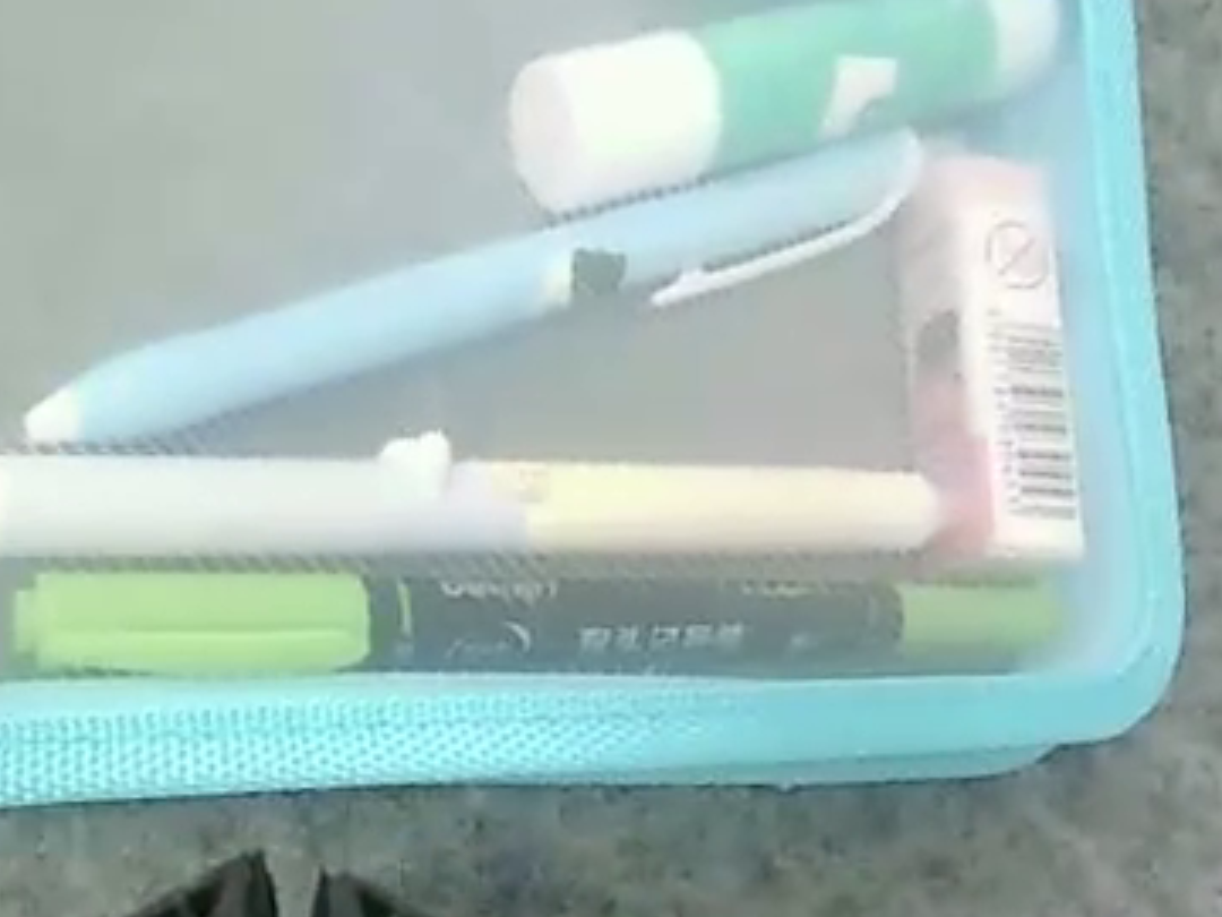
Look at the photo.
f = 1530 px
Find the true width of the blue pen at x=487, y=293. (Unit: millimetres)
13 millimeters
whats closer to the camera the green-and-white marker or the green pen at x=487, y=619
the green pen
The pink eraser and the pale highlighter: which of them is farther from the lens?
the pink eraser
